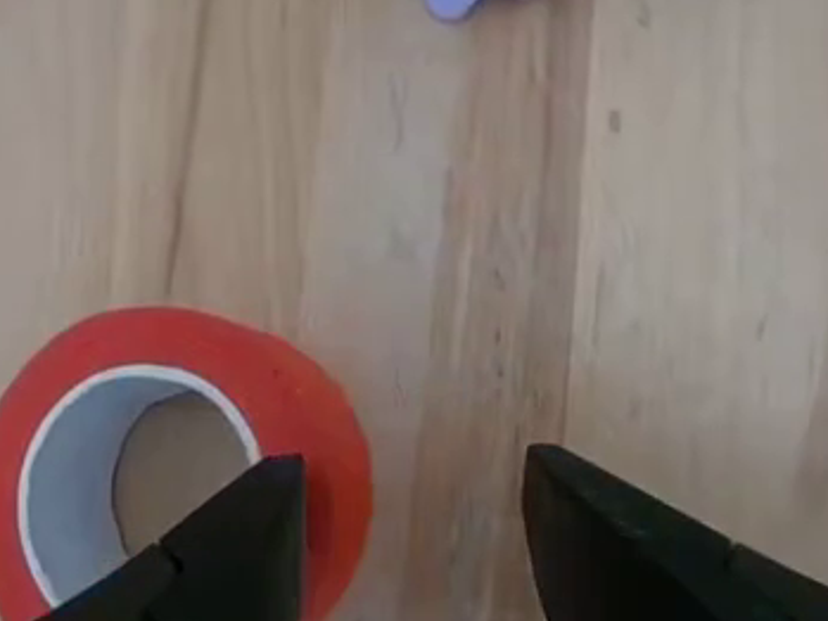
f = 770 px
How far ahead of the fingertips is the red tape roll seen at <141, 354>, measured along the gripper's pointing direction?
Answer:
approx. 0.007m
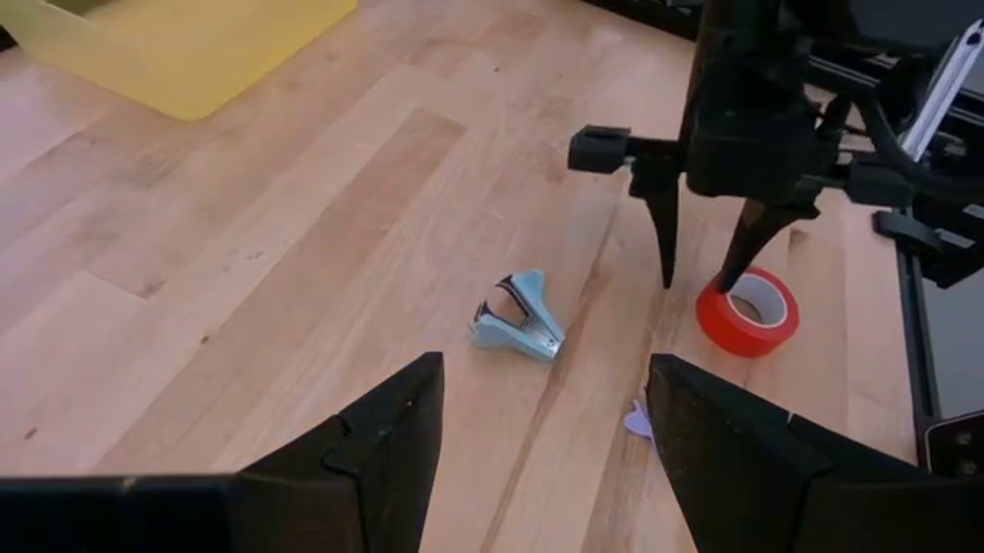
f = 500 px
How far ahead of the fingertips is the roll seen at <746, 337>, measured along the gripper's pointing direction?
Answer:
approx. 0.188m
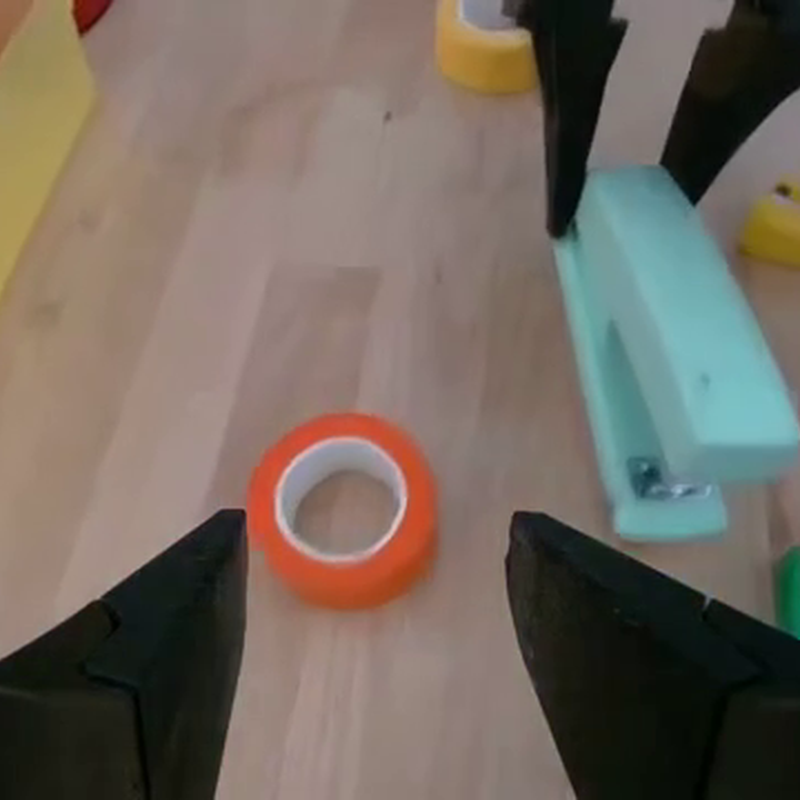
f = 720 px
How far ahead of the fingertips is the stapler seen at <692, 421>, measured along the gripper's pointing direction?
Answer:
approx. 0.066m
